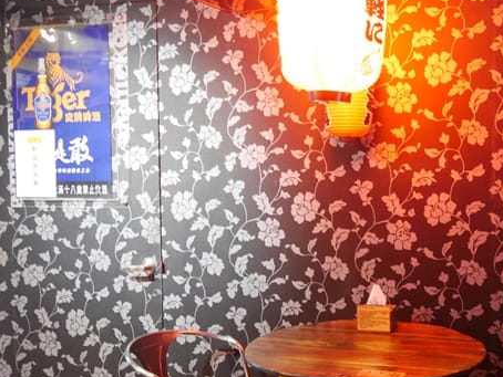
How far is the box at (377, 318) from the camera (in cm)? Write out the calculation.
Edge pixels: (356, 318), (393, 318)
True span ≈ 14.0 cm
Span in pixels = 393 - 356 = 37 px
Focal length ≈ 700 px
Depth = focal length · true span / span in pixels = 700 · 14.0 / 37 = 264.9 cm
